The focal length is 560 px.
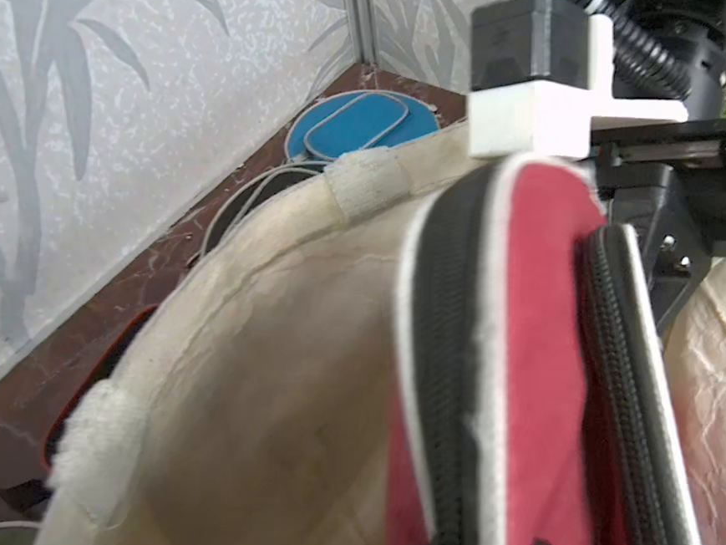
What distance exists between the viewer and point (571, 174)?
118mm

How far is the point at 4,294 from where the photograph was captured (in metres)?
0.632

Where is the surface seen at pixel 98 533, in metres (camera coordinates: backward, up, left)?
(-0.215, -0.082, 0.084)

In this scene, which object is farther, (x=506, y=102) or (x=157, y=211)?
(x=157, y=211)

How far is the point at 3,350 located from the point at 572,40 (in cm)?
64.8

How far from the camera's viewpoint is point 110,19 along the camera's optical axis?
0.625 m

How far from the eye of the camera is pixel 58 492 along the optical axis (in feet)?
0.694

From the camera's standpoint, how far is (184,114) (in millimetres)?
733

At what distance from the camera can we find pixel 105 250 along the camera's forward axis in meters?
0.706

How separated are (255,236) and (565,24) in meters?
0.196

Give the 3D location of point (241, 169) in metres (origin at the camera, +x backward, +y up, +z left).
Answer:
(-0.775, 0.126, 0.145)

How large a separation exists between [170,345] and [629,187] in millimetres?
212

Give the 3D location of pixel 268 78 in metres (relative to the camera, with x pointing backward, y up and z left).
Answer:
(-0.822, 0.255, 0.121)

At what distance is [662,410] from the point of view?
8.9 centimetres

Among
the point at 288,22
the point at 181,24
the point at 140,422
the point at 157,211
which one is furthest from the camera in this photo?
the point at 288,22

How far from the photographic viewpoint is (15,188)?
0.609 m

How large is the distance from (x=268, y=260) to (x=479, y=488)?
24.6 centimetres

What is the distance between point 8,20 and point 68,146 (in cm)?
11.7

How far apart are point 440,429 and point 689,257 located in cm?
18.7

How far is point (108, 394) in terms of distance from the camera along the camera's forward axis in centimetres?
23.5

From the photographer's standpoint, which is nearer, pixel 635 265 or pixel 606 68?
pixel 635 265

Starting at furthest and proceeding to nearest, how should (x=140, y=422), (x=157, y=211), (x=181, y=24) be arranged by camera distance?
1. (x=157, y=211)
2. (x=181, y=24)
3. (x=140, y=422)
